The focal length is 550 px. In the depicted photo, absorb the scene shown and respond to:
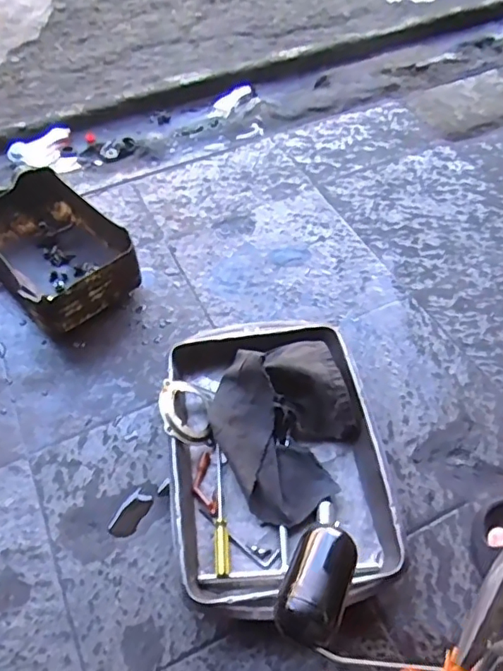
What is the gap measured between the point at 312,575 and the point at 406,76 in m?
1.30

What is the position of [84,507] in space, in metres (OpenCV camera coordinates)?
(-0.200, 0.206, 0.661)

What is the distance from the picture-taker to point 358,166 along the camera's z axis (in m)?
1.03

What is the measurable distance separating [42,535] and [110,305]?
338mm

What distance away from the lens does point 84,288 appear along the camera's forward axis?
0.77 m

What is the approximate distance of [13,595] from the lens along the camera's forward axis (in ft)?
1.99

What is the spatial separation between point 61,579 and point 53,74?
120.1 centimetres

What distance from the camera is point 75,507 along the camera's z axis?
0.66m

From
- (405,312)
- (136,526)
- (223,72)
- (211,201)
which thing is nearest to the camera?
(136,526)

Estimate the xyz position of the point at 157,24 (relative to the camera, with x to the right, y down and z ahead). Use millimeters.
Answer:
(-257, -853, 1513)

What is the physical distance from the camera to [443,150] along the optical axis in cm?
104.3

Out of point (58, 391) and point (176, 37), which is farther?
point (176, 37)

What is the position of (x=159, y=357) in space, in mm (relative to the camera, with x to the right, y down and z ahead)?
(-130, 31, 786)

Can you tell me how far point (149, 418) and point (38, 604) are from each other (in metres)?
0.24

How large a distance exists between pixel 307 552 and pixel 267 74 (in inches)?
51.27

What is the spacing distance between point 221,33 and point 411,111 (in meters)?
0.60

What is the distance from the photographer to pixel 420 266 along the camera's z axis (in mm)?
879

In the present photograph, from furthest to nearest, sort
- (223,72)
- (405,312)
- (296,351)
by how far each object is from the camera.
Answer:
(223,72), (405,312), (296,351)

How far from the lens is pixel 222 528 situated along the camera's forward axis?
627 mm

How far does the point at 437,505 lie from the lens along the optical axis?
654 mm

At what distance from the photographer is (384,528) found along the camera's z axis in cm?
62.7

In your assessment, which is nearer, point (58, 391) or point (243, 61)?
point (58, 391)

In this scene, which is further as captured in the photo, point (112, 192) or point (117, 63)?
point (117, 63)
